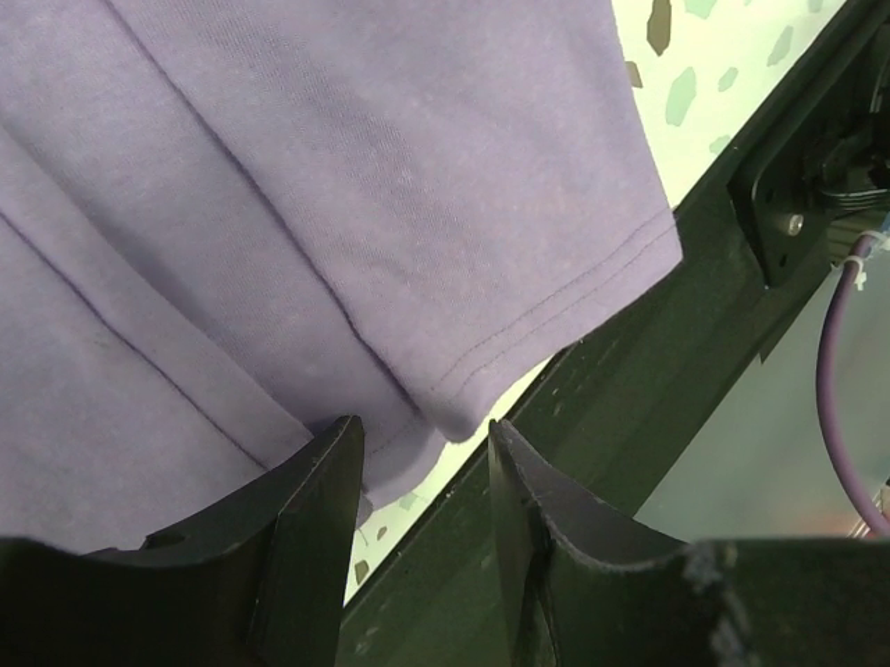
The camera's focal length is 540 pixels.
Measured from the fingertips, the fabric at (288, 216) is 0.065 m away.
